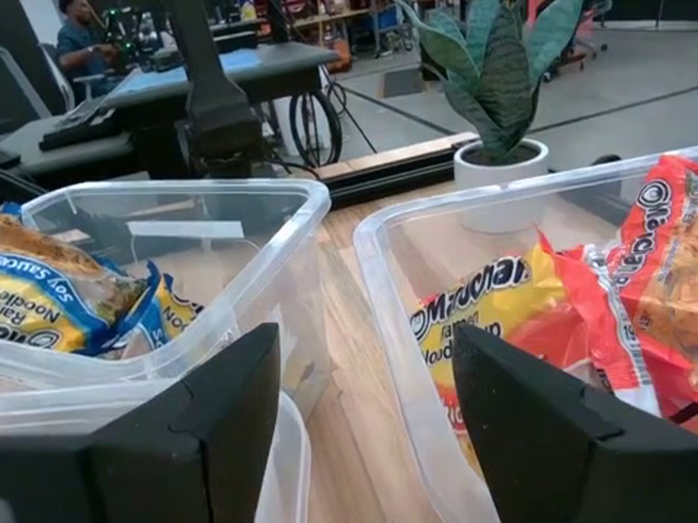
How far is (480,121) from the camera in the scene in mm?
478

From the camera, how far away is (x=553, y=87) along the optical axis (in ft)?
12.306

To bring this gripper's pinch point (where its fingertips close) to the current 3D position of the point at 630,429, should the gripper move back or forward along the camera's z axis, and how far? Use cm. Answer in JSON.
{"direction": "back", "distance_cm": 4.6}

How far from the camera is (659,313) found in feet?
0.661

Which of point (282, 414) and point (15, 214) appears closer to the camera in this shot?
point (282, 414)

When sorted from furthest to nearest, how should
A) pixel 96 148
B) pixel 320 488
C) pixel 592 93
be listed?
1. pixel 592 93
2. pixel 96 148
3. pixel 320 488

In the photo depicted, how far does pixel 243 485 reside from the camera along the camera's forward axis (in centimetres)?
7.8

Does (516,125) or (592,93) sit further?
(592,93)

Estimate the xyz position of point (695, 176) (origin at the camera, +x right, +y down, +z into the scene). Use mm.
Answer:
(171, -42, 242)

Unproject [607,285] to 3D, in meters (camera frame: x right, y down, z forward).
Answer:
(0.087, 0.008, 0.164)

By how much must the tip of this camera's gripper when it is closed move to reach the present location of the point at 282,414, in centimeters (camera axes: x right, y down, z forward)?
(-2.4, 2.7, 3.1)

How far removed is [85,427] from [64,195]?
0.277 m

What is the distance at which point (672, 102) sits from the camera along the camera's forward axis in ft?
9.909

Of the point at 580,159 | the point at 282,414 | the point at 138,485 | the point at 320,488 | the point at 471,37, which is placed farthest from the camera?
the point at 580,159

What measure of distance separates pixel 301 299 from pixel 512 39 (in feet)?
0.980

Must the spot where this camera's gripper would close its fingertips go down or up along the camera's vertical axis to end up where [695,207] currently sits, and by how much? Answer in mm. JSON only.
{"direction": "up", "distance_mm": 45}

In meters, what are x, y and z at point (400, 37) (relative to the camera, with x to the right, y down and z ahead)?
(0.520, -2.304, 4.872)

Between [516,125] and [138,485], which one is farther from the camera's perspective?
[516,125]

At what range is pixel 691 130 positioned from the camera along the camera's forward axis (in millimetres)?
2557

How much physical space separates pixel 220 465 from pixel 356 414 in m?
0.275

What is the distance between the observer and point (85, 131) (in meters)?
0.885

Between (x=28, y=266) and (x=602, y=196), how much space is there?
346 mm

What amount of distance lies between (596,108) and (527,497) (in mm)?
3609

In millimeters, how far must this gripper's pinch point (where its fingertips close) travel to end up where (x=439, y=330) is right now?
128

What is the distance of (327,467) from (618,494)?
260 mm

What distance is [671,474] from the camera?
5.0 centimetres

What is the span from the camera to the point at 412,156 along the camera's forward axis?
74.6cm
